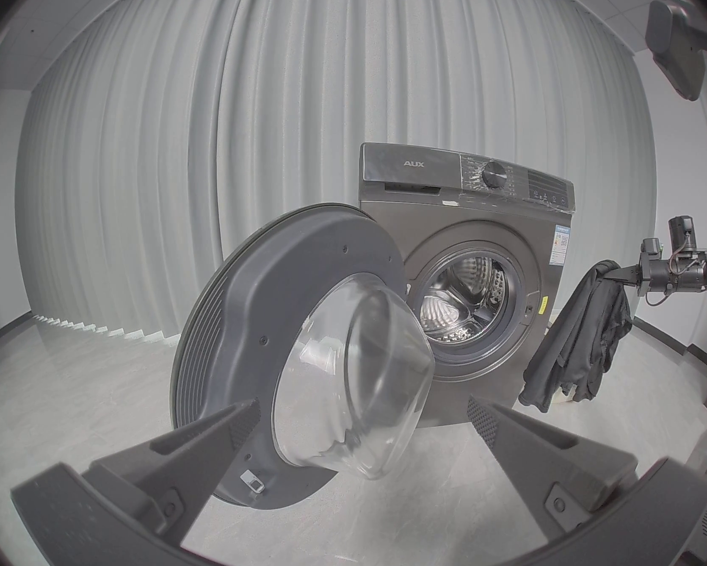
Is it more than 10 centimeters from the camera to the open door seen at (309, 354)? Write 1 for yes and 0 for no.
1
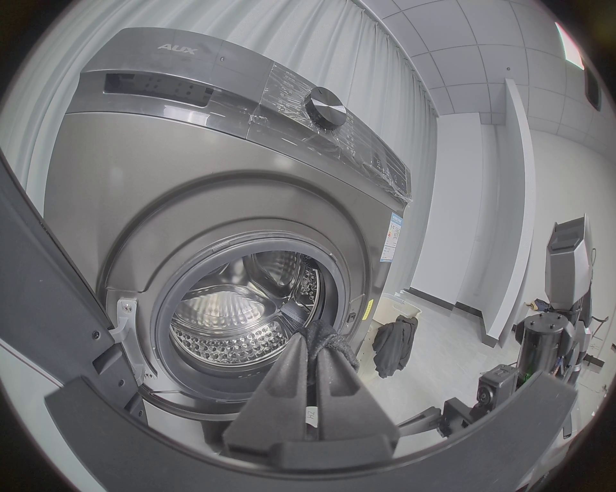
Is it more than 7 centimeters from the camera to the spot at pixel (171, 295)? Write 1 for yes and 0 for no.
1
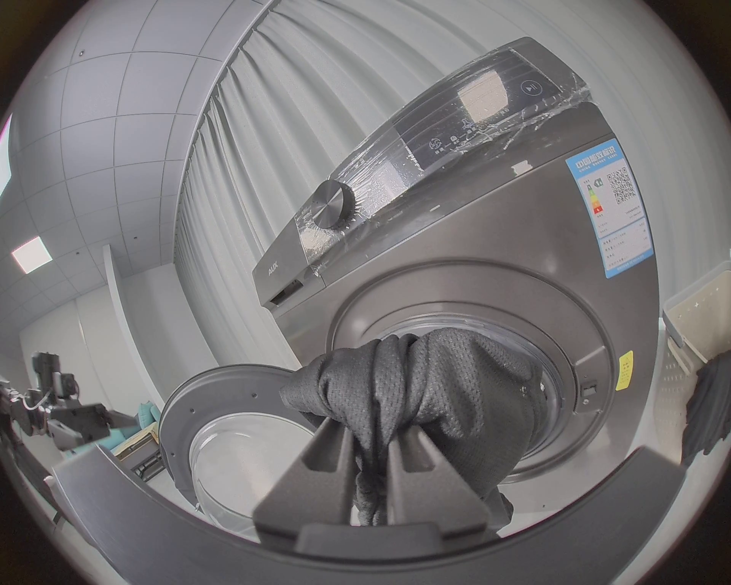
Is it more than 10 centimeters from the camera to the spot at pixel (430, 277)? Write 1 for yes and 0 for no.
1
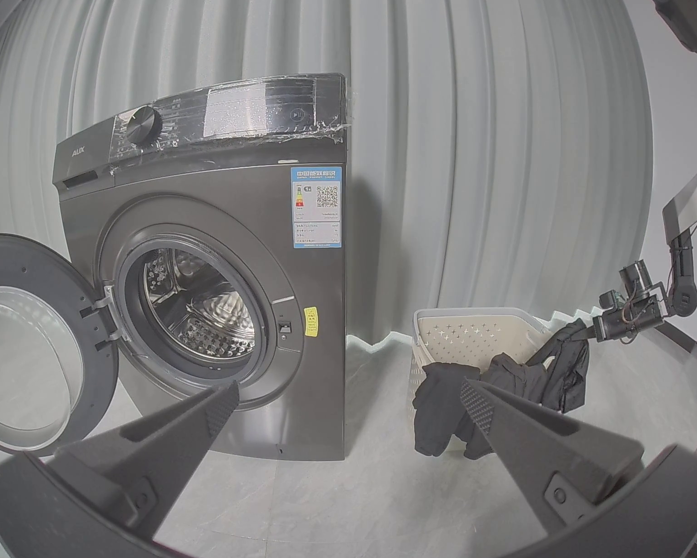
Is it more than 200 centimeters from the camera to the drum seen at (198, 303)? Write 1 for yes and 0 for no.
0
